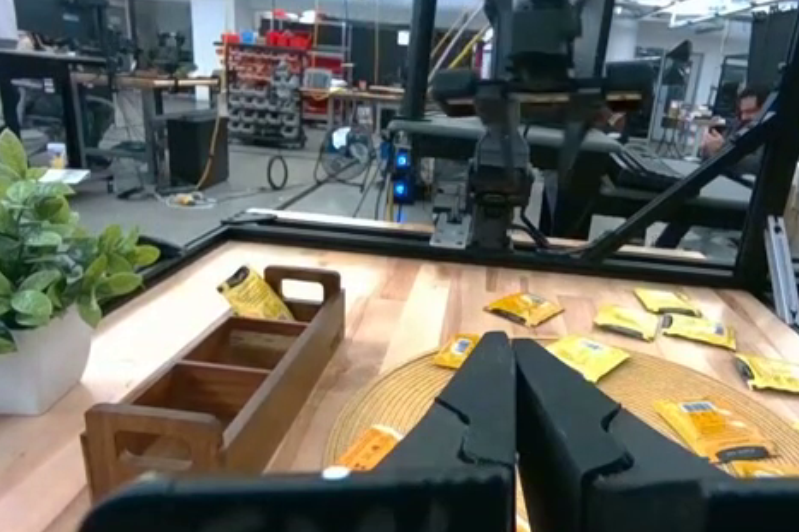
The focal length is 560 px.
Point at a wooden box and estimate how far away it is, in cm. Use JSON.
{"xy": [201, 421], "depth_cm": 29.8}
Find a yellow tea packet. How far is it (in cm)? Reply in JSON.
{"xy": [714, 431], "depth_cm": 44.6}
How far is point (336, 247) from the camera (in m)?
0.79
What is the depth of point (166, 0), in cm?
427.4
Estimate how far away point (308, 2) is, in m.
4.36
